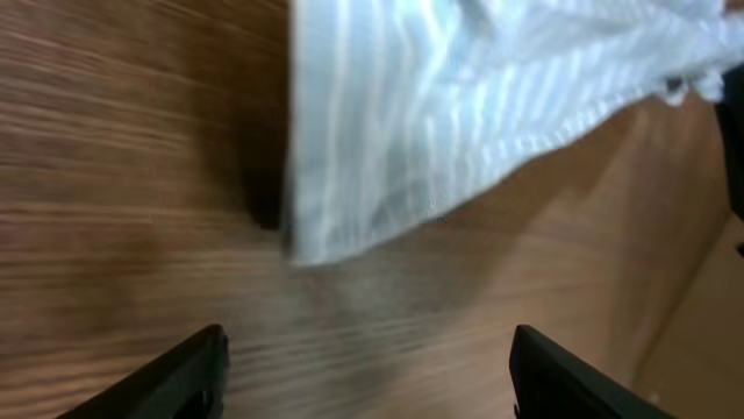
<question>In image terms, is the striped cloth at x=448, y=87 left of the end effector? True or false?</question>
<answer>false</answer>
<question>how far in front of the tool tip is the striped cloth, along the approach
Report lengths in centimeters.</question>
<answer>Counting only the direction the gripper points, the striped cloth is ahead of the jaw tips by 7.0 centimeters.</answer>
<question>In the wrist-mounted camera's picture, how far above or below the tool's aim does the striped cloth appear? Report lengths in centimeters.</question>
<answer>From the hand camera's perspective, the striped cloth is offset from the gripper centerline by 5.2 centimeters up.</answer>
